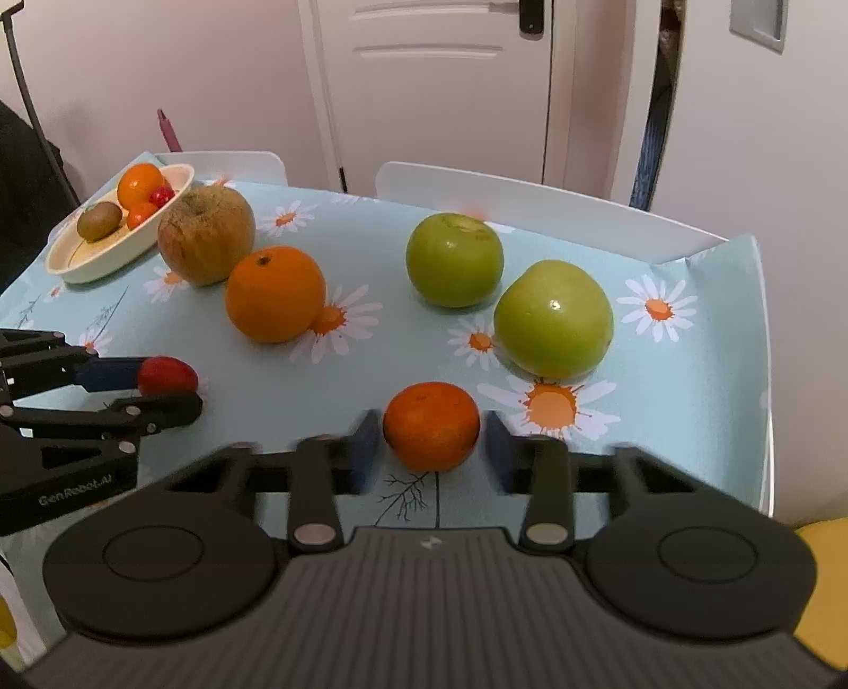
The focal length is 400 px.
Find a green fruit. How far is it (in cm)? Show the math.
Position in the image: (455, 254)
Edges: (406, 260), (503, 260)
Size in the image = 503 − 406 = 97 px
Real size ≈ 5.1 cm
Distance = focal length × real size ÷ size in the image = 400 × 5.1 ÷ 97 = 21.0 cm
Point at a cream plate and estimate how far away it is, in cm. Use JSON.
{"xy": [127, 245], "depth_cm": 26.5}
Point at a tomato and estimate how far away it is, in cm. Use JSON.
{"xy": [160, 374], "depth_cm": 16.4}
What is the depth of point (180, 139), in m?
0.82
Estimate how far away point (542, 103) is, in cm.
93.3
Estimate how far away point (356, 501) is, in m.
0.15
